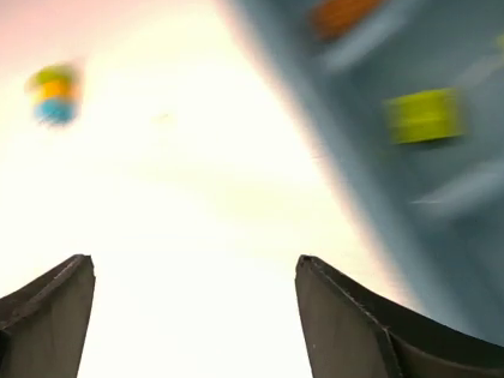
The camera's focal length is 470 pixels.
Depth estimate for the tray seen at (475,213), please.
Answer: It's 276 millimeters away.
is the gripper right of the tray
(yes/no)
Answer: no
